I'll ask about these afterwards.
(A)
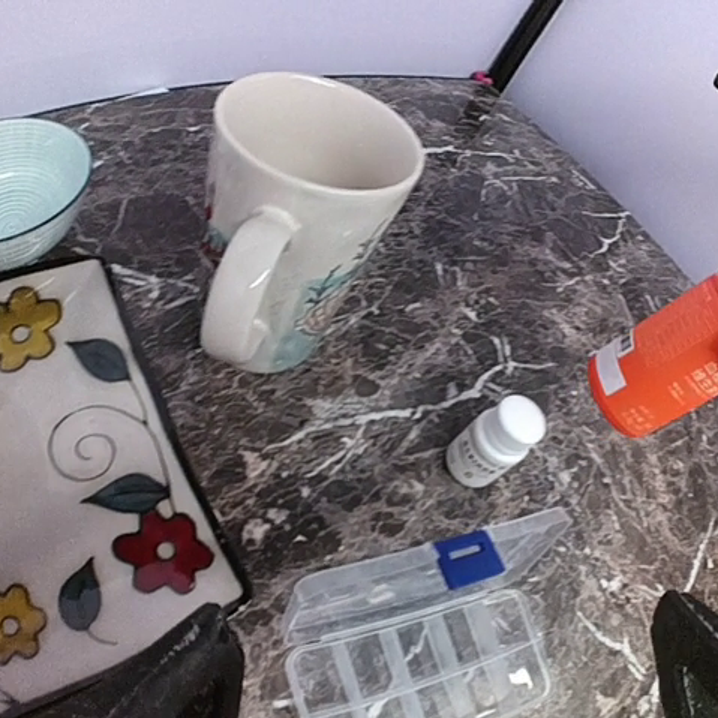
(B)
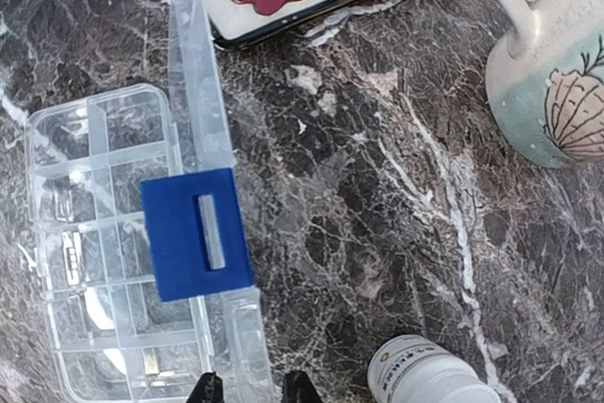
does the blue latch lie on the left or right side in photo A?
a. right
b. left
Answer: a
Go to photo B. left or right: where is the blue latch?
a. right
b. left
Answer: b
